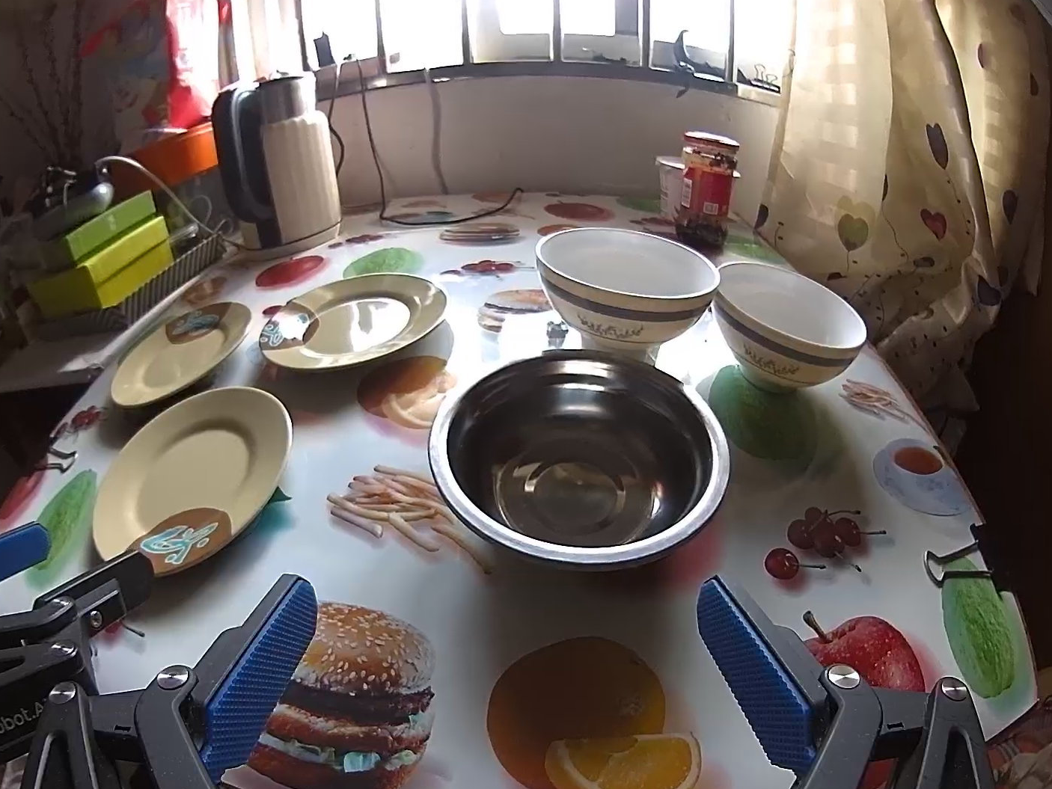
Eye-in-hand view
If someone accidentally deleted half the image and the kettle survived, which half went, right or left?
right

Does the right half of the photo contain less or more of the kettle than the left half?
less

